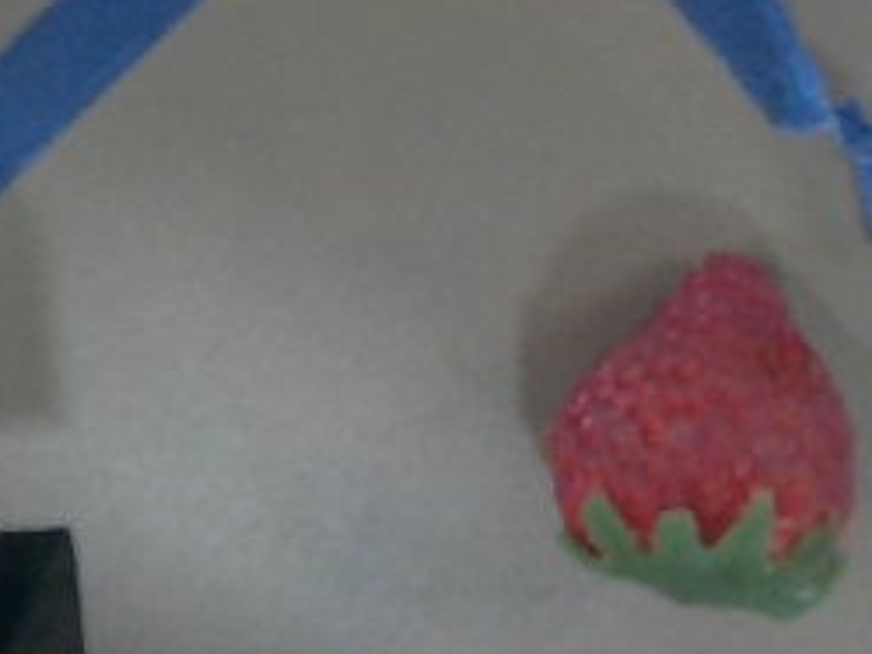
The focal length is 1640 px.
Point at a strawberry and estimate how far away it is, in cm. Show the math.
Pixel: (698, 452)
Edges: (702, 264), (702, 603)
Size in pixels = 603 - 264 = 339 px
Physical size ~ 3.6 cm
Distance = focal length * physical size / size in pixels = 1640 * 3.6 / 339 = 17.4 cm
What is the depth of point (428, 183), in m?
0.173
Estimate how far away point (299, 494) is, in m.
0.178
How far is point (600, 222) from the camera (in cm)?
18.0
